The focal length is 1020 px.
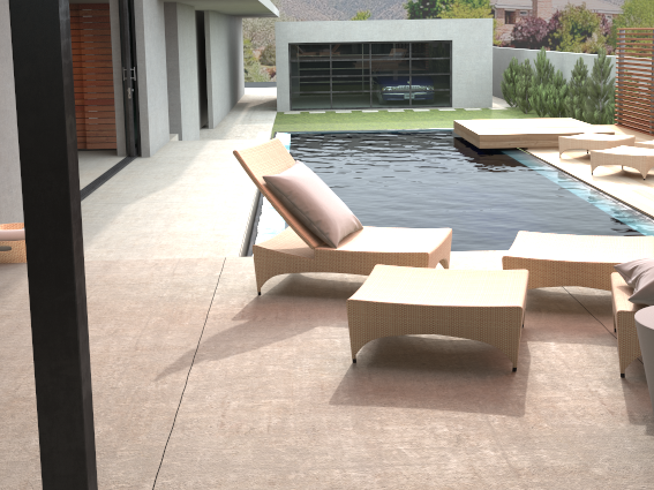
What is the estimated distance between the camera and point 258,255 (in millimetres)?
5753

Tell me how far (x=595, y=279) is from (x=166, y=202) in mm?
6498

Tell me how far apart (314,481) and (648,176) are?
9577 millimetres

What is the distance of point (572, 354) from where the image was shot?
15.3 feet

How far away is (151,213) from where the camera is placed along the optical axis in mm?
10221

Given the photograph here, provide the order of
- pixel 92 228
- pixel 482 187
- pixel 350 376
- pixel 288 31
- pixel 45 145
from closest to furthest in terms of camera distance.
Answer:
pixel 45 145, pixel 350 376, pixel 92 228, pixel 482 187, pixel 288 31

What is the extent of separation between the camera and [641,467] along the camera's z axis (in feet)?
11.4

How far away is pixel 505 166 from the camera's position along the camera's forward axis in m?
13.2

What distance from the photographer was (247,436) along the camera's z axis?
3.81 metres

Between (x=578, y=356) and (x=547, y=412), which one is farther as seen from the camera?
(x=578, y=356)

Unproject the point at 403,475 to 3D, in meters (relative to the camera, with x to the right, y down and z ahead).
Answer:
(0.26, 0.77, 3.45)

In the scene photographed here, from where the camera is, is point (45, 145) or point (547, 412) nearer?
point (45, 145)

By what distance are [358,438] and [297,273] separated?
2.61m

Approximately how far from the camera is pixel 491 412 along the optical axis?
13.1ft

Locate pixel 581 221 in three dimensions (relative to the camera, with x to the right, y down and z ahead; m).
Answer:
(2.36, -0.22, 9.42)

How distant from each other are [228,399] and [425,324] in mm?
924

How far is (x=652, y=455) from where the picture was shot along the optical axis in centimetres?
356

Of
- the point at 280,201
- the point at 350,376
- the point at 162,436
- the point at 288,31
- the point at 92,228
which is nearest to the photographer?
the point at 162,436

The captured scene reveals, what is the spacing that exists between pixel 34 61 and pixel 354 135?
15.1 meters

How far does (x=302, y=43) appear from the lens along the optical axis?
104ft

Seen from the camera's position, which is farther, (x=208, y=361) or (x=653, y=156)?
(x=653, y=156)

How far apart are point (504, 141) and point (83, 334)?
12625 millimetres

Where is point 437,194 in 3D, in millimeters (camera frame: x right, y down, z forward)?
(1213, -558, 11123)
